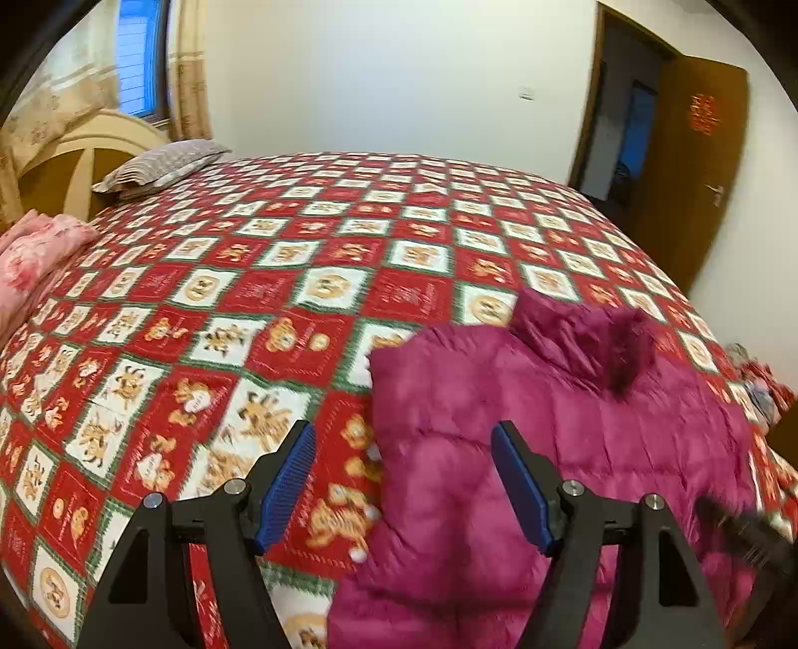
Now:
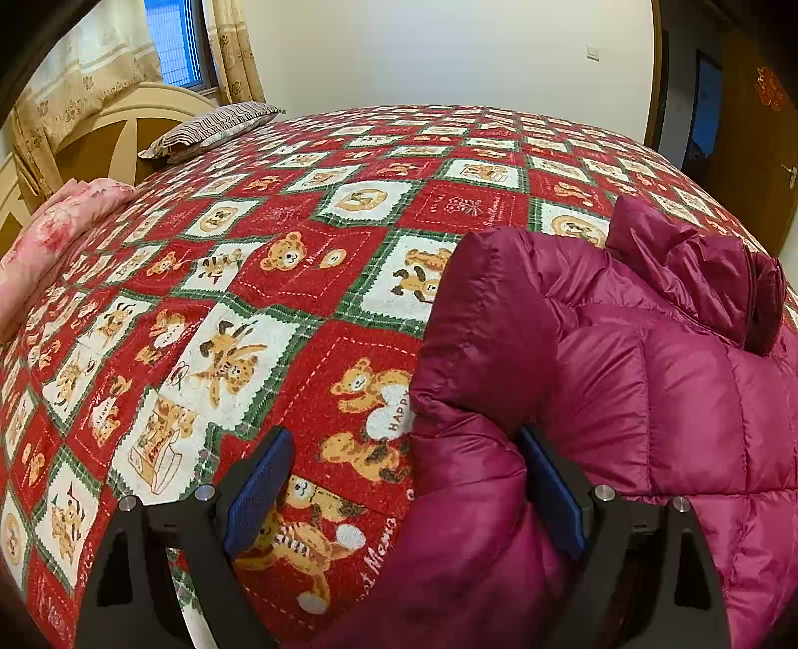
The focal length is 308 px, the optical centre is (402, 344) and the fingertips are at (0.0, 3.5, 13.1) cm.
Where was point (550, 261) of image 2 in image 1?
[464, 348]
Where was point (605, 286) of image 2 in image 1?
[501, 360]
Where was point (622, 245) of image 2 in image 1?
[518, 325]
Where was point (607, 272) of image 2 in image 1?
[504, 348]
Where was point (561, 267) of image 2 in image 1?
[471, 351]
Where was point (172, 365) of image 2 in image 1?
[215, 426]
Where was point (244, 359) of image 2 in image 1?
[278, 420]
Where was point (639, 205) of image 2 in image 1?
[531, 296]
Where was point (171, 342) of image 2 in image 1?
[204, 408]
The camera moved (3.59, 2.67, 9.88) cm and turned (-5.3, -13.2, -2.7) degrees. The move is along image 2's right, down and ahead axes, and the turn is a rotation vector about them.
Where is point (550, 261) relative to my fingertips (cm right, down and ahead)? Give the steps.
Same point in image 1: (464, 348)
Lens distortion: too large to triangulate
Depth by eye ~ 14.2 cm
Right of the camera ~ 7.6 cm
Down from the camera ~ -4.3 cm
Offset = (right, down, depth) - fingertips = (7.6, -4.3, 14.2) - (0.0, 3.5, 13.1) = (7.6, -7.8, 1.1) cm
If I closed now, would that point be between the fingertips? no
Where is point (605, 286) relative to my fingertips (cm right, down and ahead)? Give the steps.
Same point in image 1: (501, 360)
Lens distortion: too large to triangulate
Depth by eye ~ 13.7 cm
Right of the camera ~ 10.9 cm
Down from the camera ~ -3.1 cm
Offset = (right, down, depth) - fingertips = (10.9, -3.1, 13.7) - (0.0, 3.5, 13.1) = (10.9, -6.6, 0.6) cm
If I closed now, would that point be between the fingertips? no
